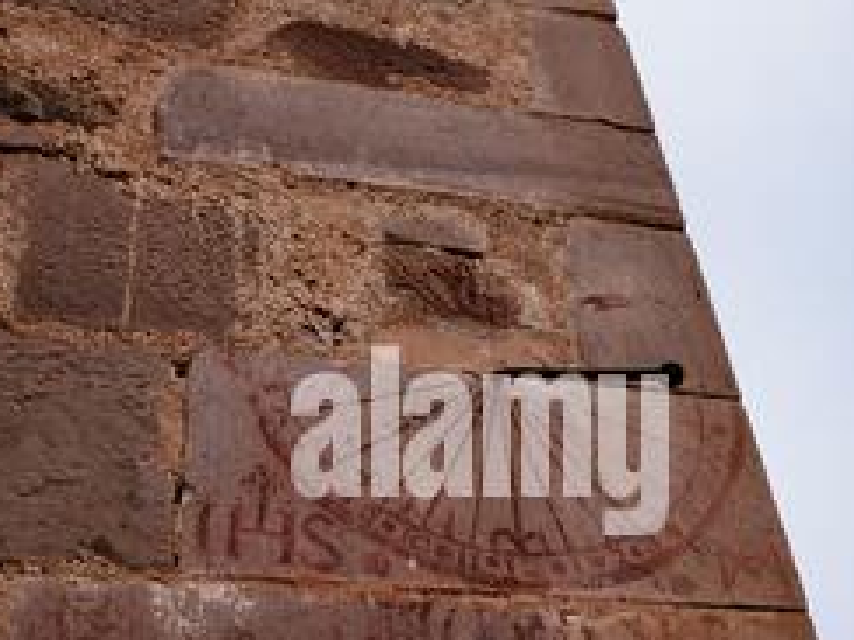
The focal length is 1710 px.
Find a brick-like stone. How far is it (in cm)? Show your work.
Pixel: (470, 529)
Opposite edges: (190, 473), (785, 543)
Size in pixels = √((785 - 190)² + (543 - 473)²) = 599 px
Real size ≈ 82.0 cm
Depth = focal length × real size / size in pixels = 1710 × 82.0 / 599 = 234.1 cm
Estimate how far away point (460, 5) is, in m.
2.941
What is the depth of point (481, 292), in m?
2.587
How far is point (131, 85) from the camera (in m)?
2.655
